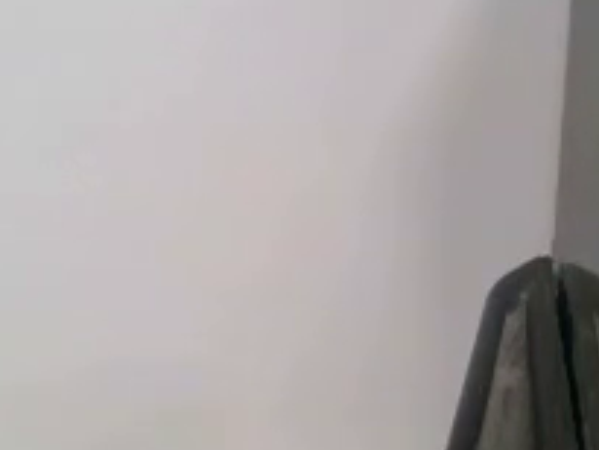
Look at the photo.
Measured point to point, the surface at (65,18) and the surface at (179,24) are 82 mm apart.
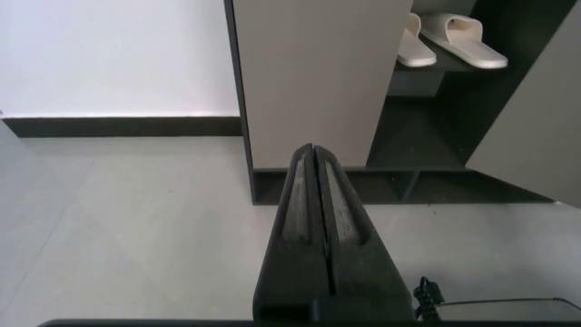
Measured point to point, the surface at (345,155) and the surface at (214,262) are 405 mm apart.
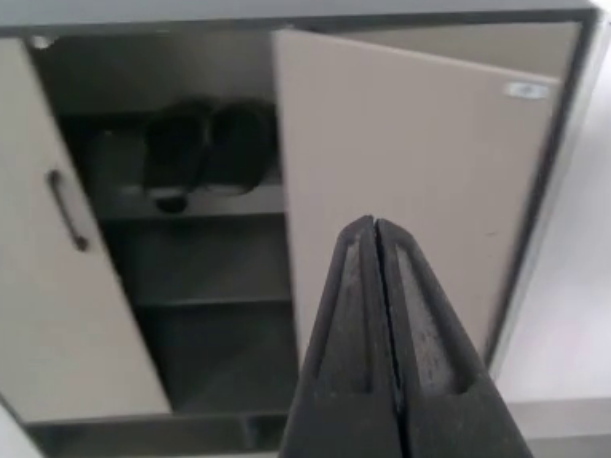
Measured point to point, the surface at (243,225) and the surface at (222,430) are 447 mm apart.
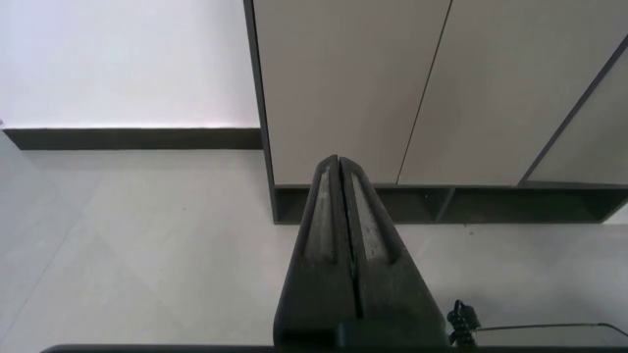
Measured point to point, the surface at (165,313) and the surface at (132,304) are 77 mm apart.
